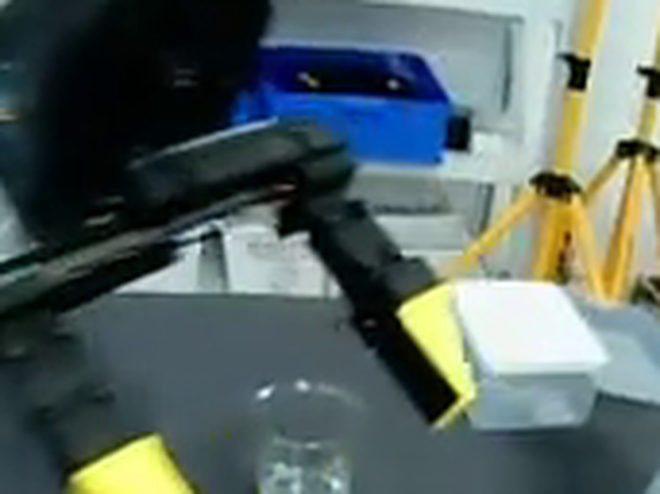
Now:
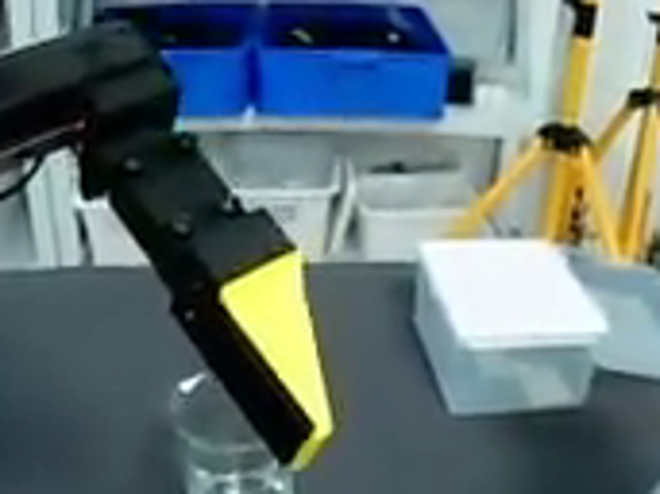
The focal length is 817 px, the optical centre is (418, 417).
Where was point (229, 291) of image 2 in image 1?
[403, 312]
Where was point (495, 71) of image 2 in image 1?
[491, 120]
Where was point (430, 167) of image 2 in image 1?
[425, 210]
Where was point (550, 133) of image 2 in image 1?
[543, 180]
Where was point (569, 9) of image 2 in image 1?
[563, 63]
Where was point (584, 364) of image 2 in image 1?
[587, 389]
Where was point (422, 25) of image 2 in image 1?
[423, 74]
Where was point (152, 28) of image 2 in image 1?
hidden
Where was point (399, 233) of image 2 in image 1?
hidden
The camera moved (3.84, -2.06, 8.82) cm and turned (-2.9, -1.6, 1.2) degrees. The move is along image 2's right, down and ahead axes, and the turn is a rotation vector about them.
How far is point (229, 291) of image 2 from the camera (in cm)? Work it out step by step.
In image 1: (403, 312)
Lens distortion: small
With the camera's turn undone = (403, 312) rotated by (2.9, 1.6, -1.2) degrees = (423, 270)
Parallax in x = 423 - 229 = 194 px
Pixels from centre = 423 - 418 = 5 px
Depth = (focal length * move right - pixels from centre * move ahead) / parallax = (817 * 3.84 - 5 * 8.82) / 194 = (3137.28 - 44.1) / 194 = 3093.18 / 194 = 15.9 cm
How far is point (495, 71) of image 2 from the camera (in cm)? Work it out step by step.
In image 1: (491, 120)
Lens distortion: too large to triangulate
Depth by eye: about 214.7 cm
